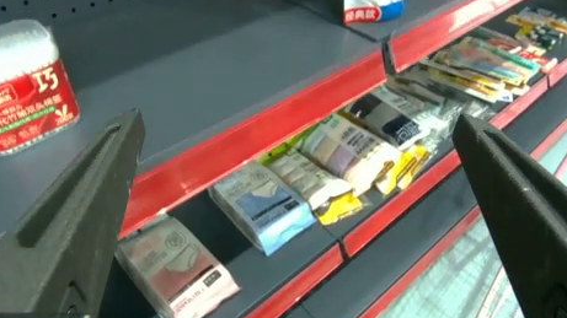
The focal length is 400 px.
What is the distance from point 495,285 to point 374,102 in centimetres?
78.5

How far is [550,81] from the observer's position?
120.5 centimetres

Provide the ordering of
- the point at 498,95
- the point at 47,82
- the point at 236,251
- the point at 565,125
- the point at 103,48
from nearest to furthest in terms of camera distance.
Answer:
1. the point at 47,82
2. the point at 103,48
3. the point at 236,251
4. the point at 498,95
5. the point at 565,125

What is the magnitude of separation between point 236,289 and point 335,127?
1.353 feet

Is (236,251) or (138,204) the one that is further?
(236,251)

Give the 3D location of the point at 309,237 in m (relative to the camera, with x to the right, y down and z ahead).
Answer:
(0.049, 0.152, 0.782)

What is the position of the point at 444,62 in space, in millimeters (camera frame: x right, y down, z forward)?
(468, -283, 1172)

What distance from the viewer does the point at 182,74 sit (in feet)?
1.408

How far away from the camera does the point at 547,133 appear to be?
5.249ft

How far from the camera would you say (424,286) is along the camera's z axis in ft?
4.203

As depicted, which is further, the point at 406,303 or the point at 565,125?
the point at 565,125

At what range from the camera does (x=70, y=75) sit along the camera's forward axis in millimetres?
431

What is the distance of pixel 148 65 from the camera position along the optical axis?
1.457 feet

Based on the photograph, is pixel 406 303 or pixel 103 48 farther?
pixel 406 303

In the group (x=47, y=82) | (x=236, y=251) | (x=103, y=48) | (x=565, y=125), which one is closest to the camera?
(x=47, y=82)

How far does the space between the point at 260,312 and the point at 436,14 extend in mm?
540

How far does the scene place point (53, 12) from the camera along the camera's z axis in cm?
51.4

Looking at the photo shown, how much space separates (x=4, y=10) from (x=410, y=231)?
115.8cm

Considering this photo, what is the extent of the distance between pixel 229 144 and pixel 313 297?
85.4 cm

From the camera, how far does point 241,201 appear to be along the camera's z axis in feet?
2.588

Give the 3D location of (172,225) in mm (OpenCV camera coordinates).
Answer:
(-211, 127, 764)

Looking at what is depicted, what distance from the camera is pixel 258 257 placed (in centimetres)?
75.0

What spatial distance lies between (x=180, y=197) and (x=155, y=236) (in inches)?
16.81
